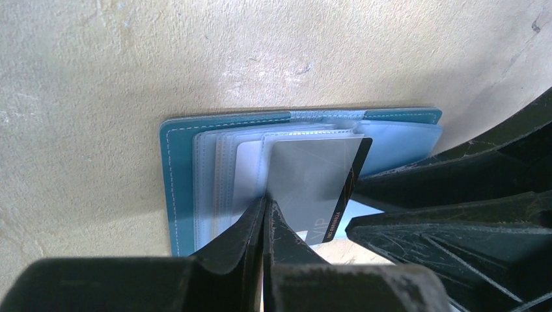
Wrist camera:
Which is closest to the camera between the spot at <232, 265> and the spot at <179, 82>? spot at <232, 265>
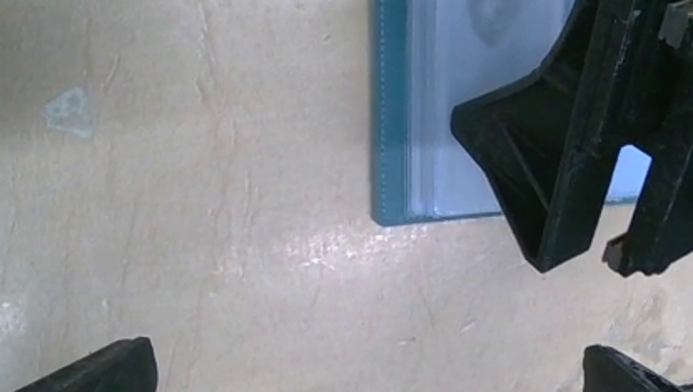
Which is closest to the camera between the spot at <101, 331> and the spot at <630, 22>? spot at <630, 22>
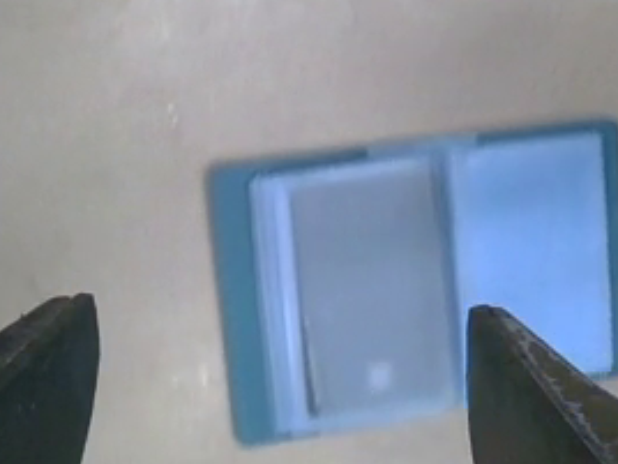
Which is closest to the camera between the spot at <65, 238> and the spot at <612, 370>? spot at <65, 238>
